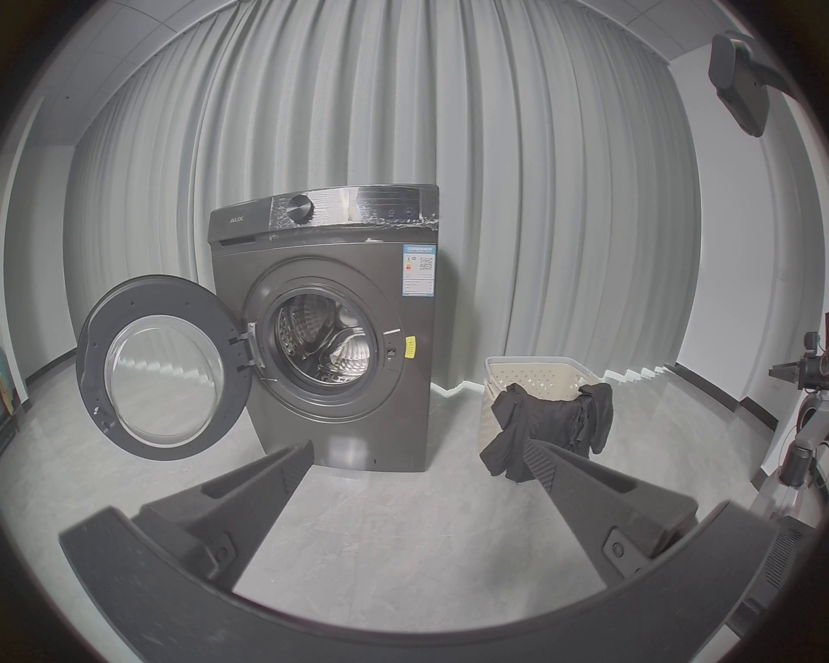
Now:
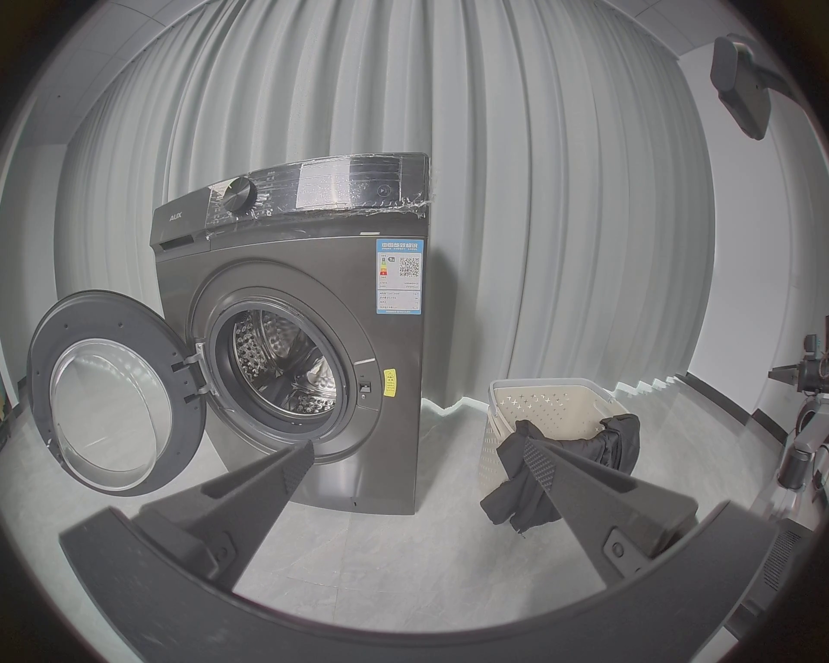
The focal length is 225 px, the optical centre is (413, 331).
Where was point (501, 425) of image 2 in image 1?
[494, 388]
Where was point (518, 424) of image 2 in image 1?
[508, 387]
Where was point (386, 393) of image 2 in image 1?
[407, 355]
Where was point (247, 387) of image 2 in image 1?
[287, 361]
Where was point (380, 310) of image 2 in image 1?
[405, 293]
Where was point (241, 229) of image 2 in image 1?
[301, 233]
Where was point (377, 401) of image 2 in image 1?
[400, 362]
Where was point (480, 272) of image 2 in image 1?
[478, 269]
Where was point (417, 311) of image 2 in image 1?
[431, 294]
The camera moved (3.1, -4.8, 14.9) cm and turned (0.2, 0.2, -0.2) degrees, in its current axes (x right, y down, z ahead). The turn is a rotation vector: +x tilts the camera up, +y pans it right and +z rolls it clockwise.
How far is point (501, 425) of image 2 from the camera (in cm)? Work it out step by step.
In image 1: (494, 388)
Lens distortion: too large to triangulate
Depth by eye ~ 49.2 cm
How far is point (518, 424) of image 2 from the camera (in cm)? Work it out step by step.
In image 1: (508, 387)
Lens distortion: too large to triangulate
Depth by eye ~ 47.3 cm
